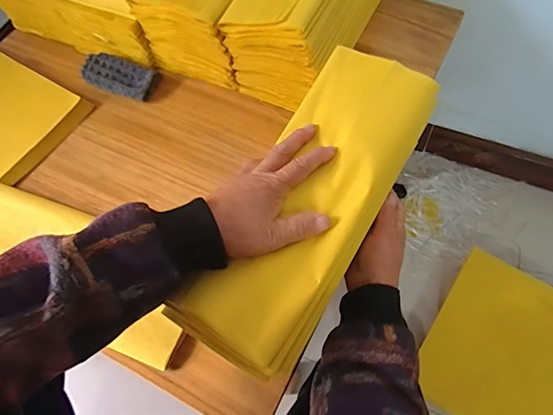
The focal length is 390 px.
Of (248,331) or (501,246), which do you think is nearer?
(248,331)

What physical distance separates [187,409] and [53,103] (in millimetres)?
642

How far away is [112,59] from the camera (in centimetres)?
59.5

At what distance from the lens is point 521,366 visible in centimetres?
65.2

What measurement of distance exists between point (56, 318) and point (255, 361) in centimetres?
14.3

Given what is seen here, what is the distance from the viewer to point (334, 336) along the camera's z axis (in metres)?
0.385

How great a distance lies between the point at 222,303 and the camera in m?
0.317

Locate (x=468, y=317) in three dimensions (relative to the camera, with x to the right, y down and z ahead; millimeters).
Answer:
(379, 217, 740)

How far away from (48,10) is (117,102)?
170 mm

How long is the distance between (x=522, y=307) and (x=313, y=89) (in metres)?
0.589

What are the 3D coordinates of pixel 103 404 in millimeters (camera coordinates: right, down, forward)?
(-329, 379, 785)

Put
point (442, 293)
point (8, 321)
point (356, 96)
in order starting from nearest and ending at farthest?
1. point (8, 321)
2. point (356, 96)
3. point (442, 293)

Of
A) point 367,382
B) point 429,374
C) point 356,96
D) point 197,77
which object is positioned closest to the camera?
point 367,382

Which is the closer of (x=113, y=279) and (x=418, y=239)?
(x=113, y=279)

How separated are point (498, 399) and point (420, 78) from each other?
0.608m

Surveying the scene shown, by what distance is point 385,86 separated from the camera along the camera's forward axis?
39.3cm

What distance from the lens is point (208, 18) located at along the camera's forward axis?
47.5cm

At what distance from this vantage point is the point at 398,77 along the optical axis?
39.4 centimetres

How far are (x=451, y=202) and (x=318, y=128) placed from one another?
26.26 inches

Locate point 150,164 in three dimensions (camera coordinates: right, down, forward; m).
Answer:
(-0.173, -0.060, 0.560)

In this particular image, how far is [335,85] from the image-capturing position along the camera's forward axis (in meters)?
0.415

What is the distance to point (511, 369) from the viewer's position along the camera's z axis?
66.1cm

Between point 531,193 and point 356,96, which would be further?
point 531,193
